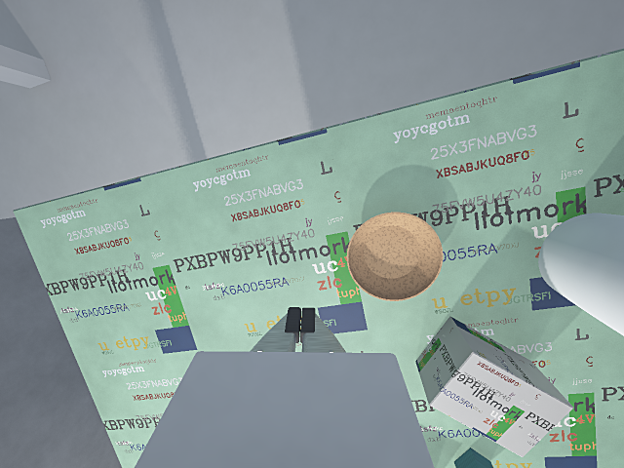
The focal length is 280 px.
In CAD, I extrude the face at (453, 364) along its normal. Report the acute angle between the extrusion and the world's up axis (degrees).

90

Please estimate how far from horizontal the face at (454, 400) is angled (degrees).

0

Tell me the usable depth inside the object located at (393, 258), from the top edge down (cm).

1.8

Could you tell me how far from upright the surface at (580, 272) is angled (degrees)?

1

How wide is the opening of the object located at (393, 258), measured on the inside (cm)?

8.4

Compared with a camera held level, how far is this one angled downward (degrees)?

75

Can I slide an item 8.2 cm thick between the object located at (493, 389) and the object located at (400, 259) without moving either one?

no

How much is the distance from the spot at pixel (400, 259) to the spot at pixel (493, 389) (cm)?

13.1

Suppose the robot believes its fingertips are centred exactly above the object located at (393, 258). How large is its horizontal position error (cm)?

7.1

